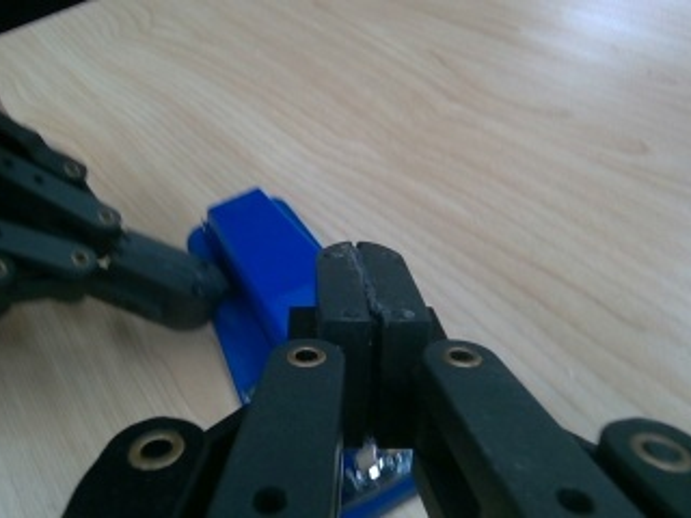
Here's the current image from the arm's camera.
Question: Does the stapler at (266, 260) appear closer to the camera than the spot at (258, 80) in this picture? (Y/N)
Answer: Y

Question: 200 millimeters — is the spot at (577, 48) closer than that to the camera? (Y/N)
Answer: N

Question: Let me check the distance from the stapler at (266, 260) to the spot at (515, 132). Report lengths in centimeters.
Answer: 15.9

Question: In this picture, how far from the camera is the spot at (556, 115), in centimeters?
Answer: 25.6

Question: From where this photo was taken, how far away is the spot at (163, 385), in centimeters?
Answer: 17.0

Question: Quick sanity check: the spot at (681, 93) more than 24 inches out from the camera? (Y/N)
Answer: N

